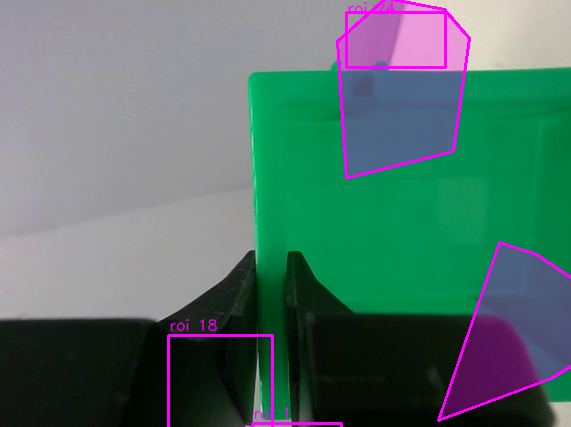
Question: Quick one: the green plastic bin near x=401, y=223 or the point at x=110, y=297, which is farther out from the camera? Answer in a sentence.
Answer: The more distant is the point at x=110, y=297.

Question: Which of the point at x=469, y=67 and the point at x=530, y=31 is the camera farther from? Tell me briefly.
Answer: The point at x=469, y=67, I'd say.

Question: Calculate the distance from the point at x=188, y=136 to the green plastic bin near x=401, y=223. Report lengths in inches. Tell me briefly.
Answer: Looks like 18.0 in.

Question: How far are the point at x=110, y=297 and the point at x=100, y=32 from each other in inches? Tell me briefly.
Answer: Straight line: 18.8 in.

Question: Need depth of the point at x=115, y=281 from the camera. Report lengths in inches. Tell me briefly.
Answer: Roughly 27.1 in from the viewpoint.

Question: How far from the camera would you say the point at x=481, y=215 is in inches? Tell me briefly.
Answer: About 7.8 in.

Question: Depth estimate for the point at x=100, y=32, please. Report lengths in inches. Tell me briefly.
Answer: Maybe 17.5 in.

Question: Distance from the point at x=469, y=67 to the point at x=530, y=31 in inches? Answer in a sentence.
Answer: That's roughly 2.9 in.

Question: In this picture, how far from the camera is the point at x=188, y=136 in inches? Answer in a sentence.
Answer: The camera is 22.5 in from the point at x=188, y=136.

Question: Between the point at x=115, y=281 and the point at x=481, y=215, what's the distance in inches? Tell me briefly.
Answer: Just about 26.9 in.

